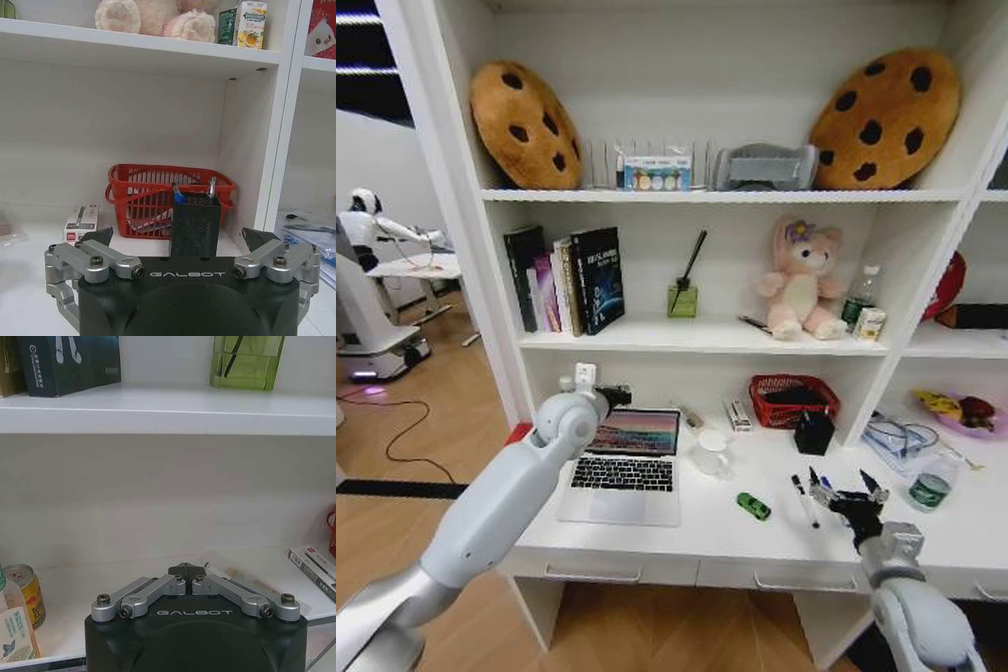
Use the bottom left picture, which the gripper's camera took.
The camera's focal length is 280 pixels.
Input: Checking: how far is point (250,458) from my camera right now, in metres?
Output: about 0.522 metres
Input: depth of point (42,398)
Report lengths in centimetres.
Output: about 22.8 centimetres
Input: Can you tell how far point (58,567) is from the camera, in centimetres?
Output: about 54.9 centimetres
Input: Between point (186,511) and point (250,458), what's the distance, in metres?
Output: about 0.160 metres
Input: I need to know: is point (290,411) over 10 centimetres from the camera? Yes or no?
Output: yes
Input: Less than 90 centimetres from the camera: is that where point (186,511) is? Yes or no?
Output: yes
